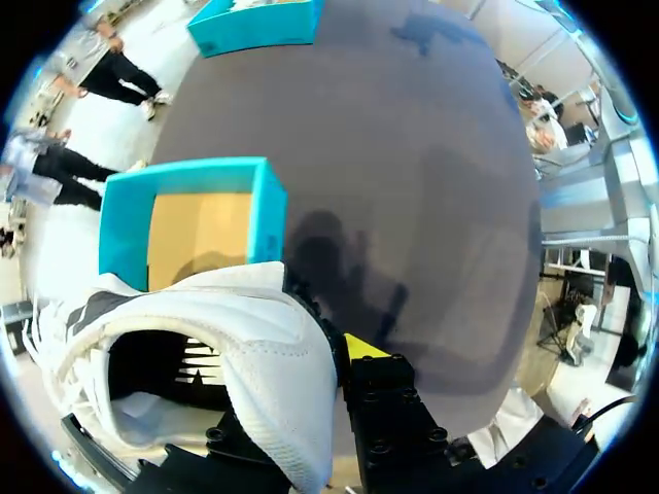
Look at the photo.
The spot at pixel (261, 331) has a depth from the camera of 3 inches.
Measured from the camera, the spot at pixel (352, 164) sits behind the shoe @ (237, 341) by 11 inches.
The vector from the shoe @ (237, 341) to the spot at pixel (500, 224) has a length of 20 inches.
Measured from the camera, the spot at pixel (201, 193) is 13 inches away.
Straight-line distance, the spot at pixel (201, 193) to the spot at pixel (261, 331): 14 inches.
